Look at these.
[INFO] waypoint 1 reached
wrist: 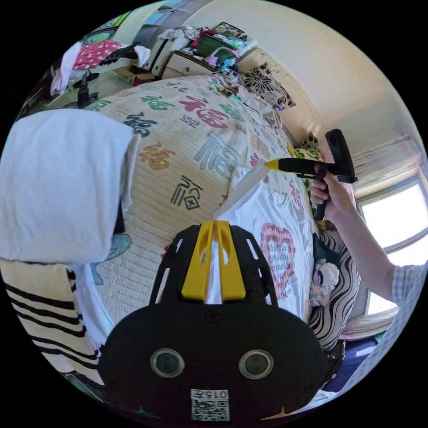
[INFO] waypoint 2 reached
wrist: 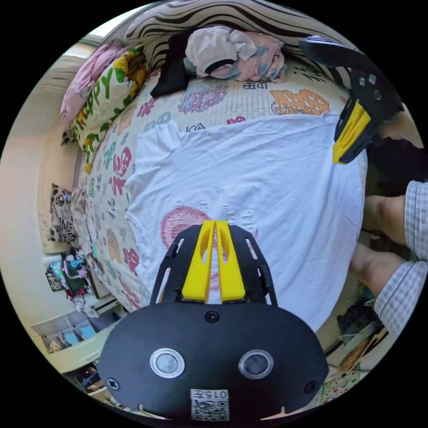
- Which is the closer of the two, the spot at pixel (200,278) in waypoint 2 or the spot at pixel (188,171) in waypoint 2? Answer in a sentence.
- Comparing the spot at pixel (200,278) in waypoint 2 and the spot at pixel (188,171) in waypoint 2, the smaller distance from the camera belongs to the spot at pixel (200,278) in waypoint 2.
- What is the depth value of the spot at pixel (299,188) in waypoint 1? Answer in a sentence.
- The spot at pixel (299,188) in waypoint 1 sits 0.76 m from the camera.
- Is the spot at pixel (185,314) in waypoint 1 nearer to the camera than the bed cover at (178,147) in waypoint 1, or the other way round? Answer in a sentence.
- Of the bed cover at (178,147) in waypoint 1 and the spot at pixel (185,314) in waypoint 1, nearest the camera position is the spot at pixel (185,314) in waypoint 1.
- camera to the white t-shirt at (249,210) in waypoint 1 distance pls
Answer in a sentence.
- Seen from the camera, the white t-shirt at (249,210) in waypoint 1 lies at a depth of 0.33 m.
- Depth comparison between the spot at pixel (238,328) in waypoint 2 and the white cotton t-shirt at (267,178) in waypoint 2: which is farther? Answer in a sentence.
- Between the spot at pixel (238,328) in waypoint 2 and the white cotton t-shirt at (267,178) in waypoint 2, the object deeper in the scene is the white cotton t-shirt at (267,178) in waypoint 2.
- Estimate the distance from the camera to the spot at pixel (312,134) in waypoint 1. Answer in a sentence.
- Seen from the camera, the spot at pixel (312,134) in waypoint 1 lies at a depth of 1.13 m.
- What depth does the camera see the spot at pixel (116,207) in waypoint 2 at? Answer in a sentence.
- The estimated depth of the spot at pixel (116,207) in waypoint 2 from the camera is 0.45 m.
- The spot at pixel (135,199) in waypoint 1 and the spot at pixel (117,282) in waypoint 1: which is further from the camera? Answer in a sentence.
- From the camera's viewpoint, the farther of the spot at pixel (135,199) in waypoint 1 and the spot at pixel (117,282) in waypoint 1 is the spot at pixel (135,199) in waypoint 1.
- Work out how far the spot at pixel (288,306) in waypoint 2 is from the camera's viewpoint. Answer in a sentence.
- In camera coordinates, the spot at pixel (288,306) in waypoint 2 has a depth of 0.24 m.
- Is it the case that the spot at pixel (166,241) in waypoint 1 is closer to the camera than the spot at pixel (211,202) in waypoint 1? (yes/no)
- yes
